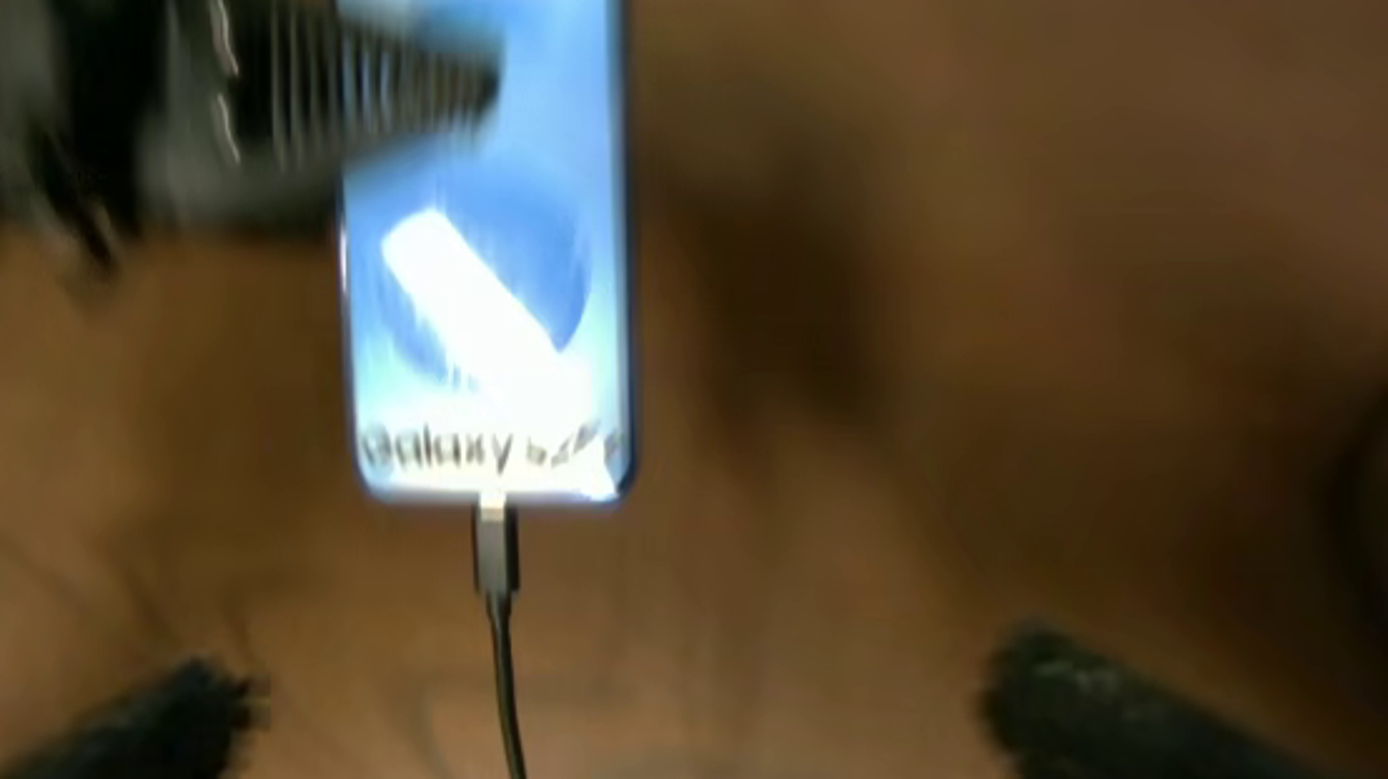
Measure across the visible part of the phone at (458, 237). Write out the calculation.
Actual size ~ 7.1 cm
Edges: (341, 241), (624, 233)
Size in pixels = sqrt((624 - 341)**2 + (241 - 233)**2) = 283 px
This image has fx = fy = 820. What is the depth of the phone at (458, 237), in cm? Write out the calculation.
Distance from the camera = focal length * actual size / size in pixels = 820 * 7.1 / 283 = 20.6 cm
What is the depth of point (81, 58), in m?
0.184
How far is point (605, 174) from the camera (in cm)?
18.7
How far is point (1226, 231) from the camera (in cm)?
34.5
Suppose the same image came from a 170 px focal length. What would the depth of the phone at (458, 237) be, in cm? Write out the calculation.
Distance from the camera = focal length * actual size / size in pixels = 170 * 7.1 / 283 = 4.3 cm
